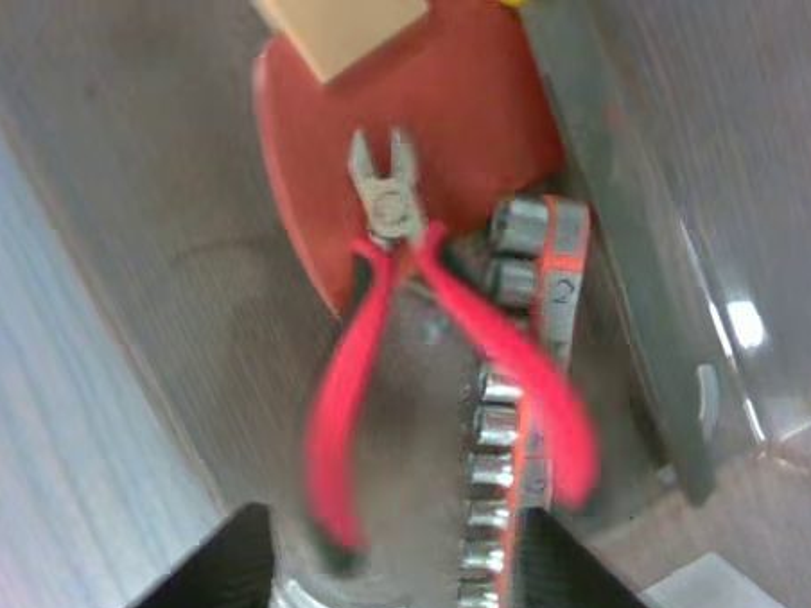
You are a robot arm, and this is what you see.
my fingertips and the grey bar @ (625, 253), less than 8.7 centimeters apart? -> nope
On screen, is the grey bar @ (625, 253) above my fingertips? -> yep
